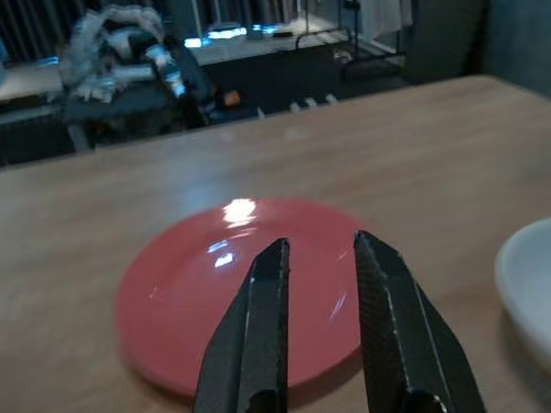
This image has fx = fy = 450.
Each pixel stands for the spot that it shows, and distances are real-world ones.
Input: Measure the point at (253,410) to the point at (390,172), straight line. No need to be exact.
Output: Roughly 479 mm
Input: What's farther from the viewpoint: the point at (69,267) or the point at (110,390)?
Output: The point at (69,267)
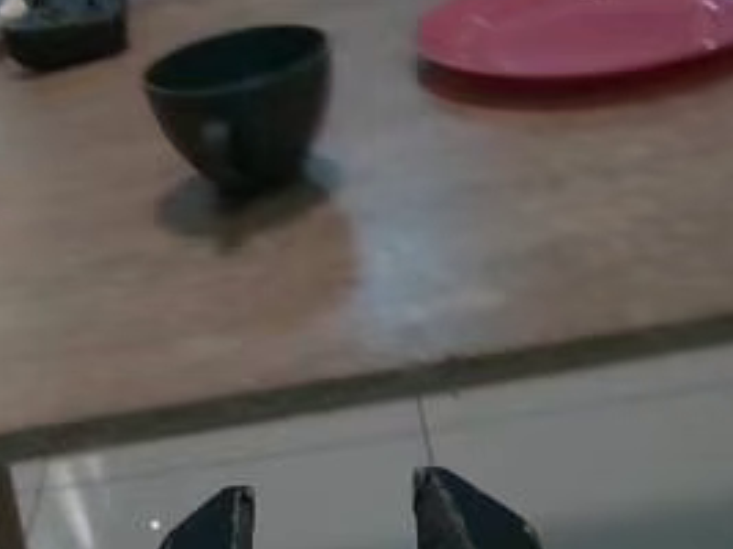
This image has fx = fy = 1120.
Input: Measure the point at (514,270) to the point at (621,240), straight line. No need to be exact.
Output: Roughly 47 mm
